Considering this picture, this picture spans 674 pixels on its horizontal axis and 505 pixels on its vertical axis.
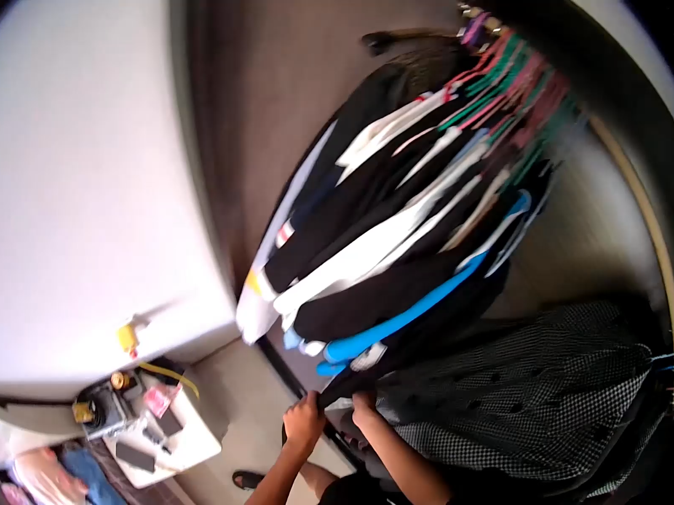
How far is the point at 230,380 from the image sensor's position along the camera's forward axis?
1.155 meters

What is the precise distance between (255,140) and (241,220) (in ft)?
0.490

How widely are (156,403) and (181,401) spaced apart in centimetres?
9.7

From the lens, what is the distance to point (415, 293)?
0.835ft

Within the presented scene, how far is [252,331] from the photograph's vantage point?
584 millimetres

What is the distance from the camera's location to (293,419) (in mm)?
444

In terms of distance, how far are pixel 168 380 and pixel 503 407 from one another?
92.7 cm

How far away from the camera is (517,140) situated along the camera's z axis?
23.1cm

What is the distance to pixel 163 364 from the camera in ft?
2.175

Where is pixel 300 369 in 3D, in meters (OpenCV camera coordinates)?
(-0.148, 0.488, 0.994)

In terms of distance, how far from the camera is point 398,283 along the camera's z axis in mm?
260

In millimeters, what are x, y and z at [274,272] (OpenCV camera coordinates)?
(-91, 29, 372)

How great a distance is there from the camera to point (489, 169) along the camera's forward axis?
23.2 centimetres

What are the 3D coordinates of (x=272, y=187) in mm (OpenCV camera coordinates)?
(-96, -99, 377)

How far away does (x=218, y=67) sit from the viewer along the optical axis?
0.152m
